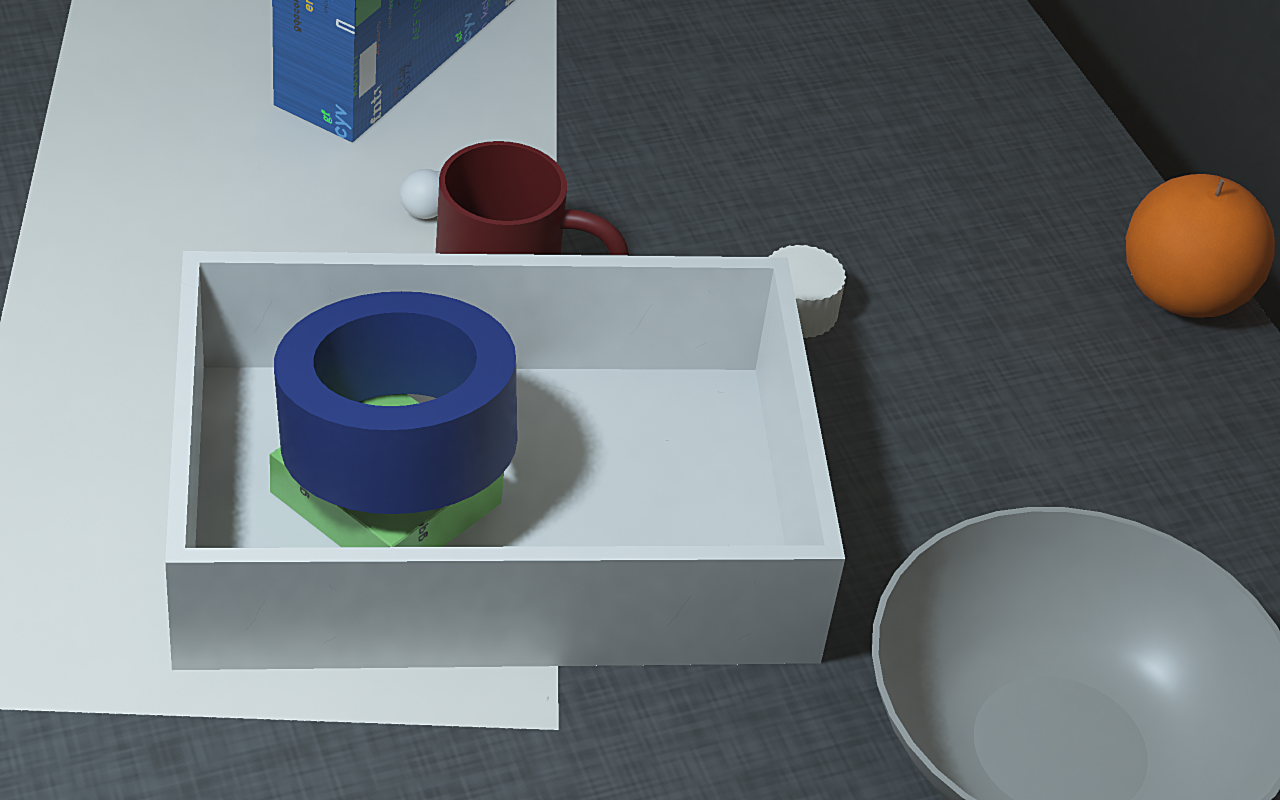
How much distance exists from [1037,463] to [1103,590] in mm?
113

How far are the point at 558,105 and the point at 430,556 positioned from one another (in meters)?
0.424

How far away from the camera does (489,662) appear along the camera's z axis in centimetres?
115.2

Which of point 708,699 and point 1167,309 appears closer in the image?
point 708,699

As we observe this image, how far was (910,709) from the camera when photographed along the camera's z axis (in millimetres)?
1130

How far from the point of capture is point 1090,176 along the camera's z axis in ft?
4.749

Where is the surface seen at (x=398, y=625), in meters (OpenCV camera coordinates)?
(-0.109, 0.102, 1.127)

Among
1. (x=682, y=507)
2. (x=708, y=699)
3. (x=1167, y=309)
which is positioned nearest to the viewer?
(x=708, y=699)

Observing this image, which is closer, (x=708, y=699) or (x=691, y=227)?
(x=708, y=699)

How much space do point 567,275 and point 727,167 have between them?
0.688 ft

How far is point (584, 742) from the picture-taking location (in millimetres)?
1130

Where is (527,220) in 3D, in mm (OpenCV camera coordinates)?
(-56, -90, 1254)

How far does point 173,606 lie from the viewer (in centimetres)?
110.4

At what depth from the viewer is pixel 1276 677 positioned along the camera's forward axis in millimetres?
1128

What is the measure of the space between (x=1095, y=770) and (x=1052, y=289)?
0.329 m

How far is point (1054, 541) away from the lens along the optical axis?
118.1 cm

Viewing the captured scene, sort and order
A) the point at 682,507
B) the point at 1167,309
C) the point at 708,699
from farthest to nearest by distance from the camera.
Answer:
1. the point at 1167,309
2. the point at 682,507
3. the point at 708,699

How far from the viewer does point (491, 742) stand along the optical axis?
3.690 feet

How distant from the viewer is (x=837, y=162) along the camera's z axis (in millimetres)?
1435

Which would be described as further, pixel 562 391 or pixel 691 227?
pixel 691 227

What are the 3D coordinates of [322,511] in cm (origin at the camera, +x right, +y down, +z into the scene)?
(-15.1, 5.3, 118.6)

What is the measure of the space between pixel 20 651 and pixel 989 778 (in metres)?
0.443

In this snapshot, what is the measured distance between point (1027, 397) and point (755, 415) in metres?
0.148
